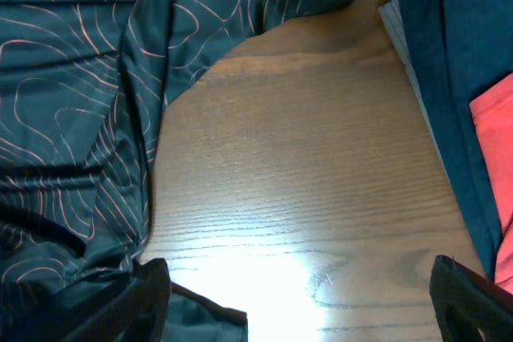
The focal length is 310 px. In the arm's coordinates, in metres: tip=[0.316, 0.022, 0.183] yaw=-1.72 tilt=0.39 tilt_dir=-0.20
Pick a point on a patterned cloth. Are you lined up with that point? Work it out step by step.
Patterned cloth: at (101, 60)
Going straight down, the gripper lands at: (294, 198)
Gap right in the picture ≈ -0.175 m
Gap up in the picture ≈ 0.125 m
Picture right, in the arm's axes = (cos(yaw), sin(yaw)) = (cos(-1.72), sin(-1.72)) = (-0.149, -0.989)
Picture up, in the arm's axes = (-sin(yaw), cos(yaw)) = (0.989, -0.149)
Move = gap right · picture right + gap up · picture up = -0.175 · (-0.149, -0.989) + 0.125 · (0.989, -0.149) = (0.150, 0.154) m
Target = tip + move = (0.316, 0.022) + (0.150, 0.154) = (0.466, 0.176) m
Distance to move = √(0.150² + 0.154²) = 0.215 m
Lined up (within 0.02 m)? 0.215 ≥ 0.02, so no
